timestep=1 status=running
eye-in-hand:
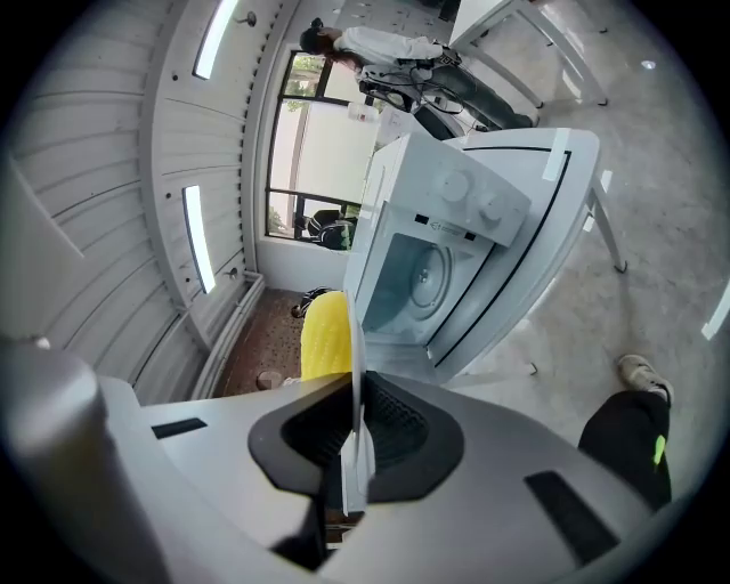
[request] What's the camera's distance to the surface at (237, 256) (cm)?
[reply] Measured from the camera, the surface at (237, 256) is 280.4 centimeters away.
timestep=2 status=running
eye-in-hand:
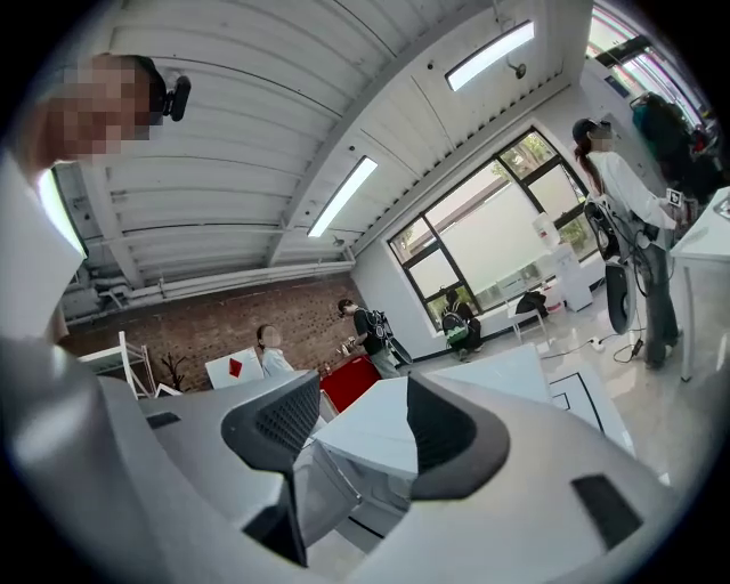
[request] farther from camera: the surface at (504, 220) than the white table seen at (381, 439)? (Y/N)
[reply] Y
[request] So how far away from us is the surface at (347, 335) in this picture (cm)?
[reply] The surface at (347, 335) appears at a camera distance of 333.1 centimeters.
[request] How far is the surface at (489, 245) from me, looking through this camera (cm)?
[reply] The estimated depth of the surface at (489, 245) from the camera is 244.4 centimeters.
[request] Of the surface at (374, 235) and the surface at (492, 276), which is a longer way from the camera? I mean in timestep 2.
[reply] Comparing the surface at (374, 235) with the surface at (492, 276), the object at greater depth is the surface at (374, 235).
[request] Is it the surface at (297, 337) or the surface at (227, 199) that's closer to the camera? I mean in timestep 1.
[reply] Between the surface at (297, 337) and the surface at (227, 199), the lens is nearest to the surface at (227, 199).
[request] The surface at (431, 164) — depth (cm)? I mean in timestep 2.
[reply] The range from the camera to the surface at (431, 164) is 229.5 centimeters.
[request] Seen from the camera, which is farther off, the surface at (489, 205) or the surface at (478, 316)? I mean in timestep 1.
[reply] Comparing how far the surface at (489, 205) and the surface at (478, 316) are from the camera, the farther is the surface at (478, 316).
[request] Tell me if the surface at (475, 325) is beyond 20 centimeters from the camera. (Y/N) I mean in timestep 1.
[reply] Y
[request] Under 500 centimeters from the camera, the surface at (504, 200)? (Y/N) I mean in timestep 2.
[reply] Y
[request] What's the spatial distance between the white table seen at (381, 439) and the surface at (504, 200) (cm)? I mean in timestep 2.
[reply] The segment joining the white table seen at (381, 439) and the surface at (504, 200) has a length of 337.1 centimeters.
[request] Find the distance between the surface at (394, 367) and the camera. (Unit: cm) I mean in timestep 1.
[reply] The surface at (394, 367) appears at a camera distance of 39.3 centimeters.
